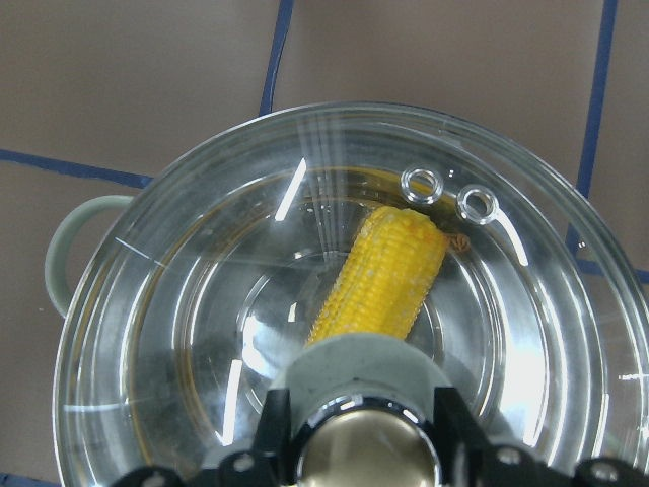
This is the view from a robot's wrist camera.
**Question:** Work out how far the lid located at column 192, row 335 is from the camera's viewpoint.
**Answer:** Around 10.2 inches.

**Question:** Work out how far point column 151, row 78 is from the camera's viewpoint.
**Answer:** Around 14.0 inches.

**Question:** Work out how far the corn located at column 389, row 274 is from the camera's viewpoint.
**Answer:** Around 9.8 inches.

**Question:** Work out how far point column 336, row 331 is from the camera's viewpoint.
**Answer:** Around 10.0 inches.

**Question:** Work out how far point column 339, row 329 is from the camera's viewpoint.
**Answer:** Around 10.0 inches.

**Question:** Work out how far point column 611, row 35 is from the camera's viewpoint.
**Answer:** Around 13.8 inches.

